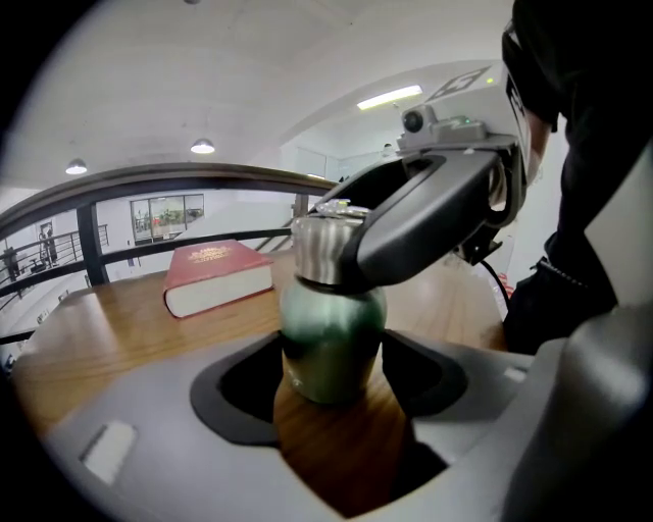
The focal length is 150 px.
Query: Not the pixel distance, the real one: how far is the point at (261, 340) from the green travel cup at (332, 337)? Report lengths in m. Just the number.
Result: 0.04
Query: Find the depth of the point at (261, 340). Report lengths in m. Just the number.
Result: 0.08
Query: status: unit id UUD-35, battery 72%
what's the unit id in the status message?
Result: it's UUD-35
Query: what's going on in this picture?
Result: a gripper's-eye view of a wooden table by a railing, with a metal-topped green jar, a thick red book, another gripper device at the jar's top and a person in dark clothes on the right.
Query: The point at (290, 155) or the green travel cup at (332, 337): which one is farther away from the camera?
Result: point at (290, 155)
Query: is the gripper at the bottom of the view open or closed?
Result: it looks open, with a gap between its fingers.
